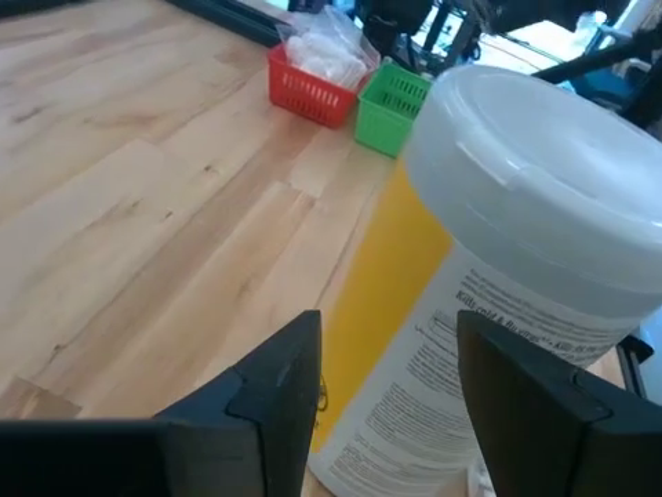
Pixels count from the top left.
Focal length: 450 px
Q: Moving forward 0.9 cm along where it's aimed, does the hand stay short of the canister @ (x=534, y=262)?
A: yes
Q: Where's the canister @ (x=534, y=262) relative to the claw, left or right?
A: Pretty sure it's right.
